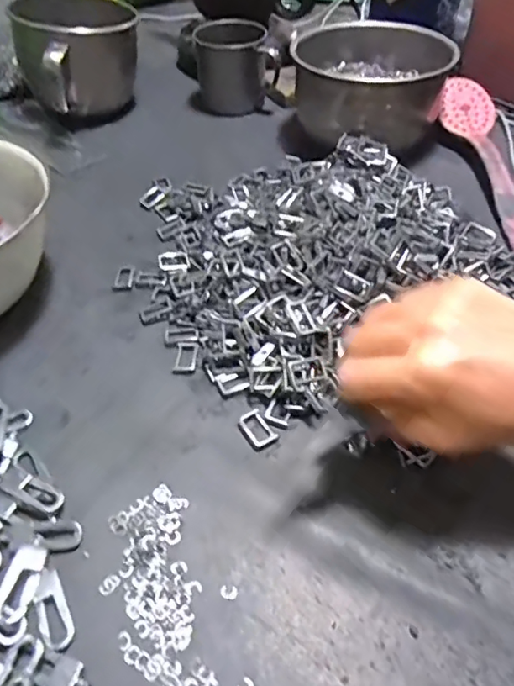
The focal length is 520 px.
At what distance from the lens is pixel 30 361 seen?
0.382m

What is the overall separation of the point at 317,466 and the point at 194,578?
9.4 cm

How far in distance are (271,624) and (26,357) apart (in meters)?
0.251

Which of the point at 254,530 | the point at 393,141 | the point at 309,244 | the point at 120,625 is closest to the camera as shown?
the point at 120,625

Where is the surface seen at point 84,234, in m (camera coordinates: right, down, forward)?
(-0.159, -0.100, 0.481)

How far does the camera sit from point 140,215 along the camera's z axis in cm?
50.1

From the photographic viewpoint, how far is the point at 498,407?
0.238m

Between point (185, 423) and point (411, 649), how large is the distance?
0.588 feet

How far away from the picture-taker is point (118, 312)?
0.415 m

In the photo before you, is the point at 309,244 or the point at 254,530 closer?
the point at 254,530

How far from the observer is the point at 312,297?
37.4cm

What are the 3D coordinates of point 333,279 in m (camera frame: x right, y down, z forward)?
(0.056, -0.046, 0.379)

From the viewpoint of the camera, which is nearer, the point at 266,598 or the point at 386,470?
the point at 266,598

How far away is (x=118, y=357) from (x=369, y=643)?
0.245 meters

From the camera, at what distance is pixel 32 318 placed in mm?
409

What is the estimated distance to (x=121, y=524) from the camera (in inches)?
11.68

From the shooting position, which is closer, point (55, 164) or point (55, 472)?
point (55, 472)

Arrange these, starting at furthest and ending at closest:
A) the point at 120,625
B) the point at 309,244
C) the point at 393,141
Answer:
the point at 393,141, the point at 309,244, the point at 120,625

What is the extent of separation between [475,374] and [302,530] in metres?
0.130

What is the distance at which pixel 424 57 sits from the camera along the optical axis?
0.591 m

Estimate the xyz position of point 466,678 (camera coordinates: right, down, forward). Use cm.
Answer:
(9.9, 15.9, 24.7)

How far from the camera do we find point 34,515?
297mm
